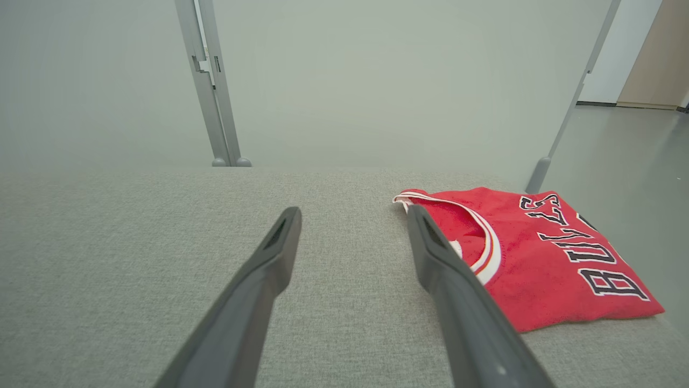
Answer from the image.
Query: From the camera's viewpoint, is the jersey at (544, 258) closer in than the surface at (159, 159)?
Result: Yes.
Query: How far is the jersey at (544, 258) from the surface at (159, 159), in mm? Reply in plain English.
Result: Close to 873 millimetres.
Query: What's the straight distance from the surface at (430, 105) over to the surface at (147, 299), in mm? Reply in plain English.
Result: My estimate is 718 millimetres.
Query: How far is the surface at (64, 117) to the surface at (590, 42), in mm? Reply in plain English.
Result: About 1394 millimetres apart.
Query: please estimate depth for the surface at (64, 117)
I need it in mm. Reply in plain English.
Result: Depth: 660 millimetres.
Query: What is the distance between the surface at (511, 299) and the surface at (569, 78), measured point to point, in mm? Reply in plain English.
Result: Estimated: 813 millimetres.
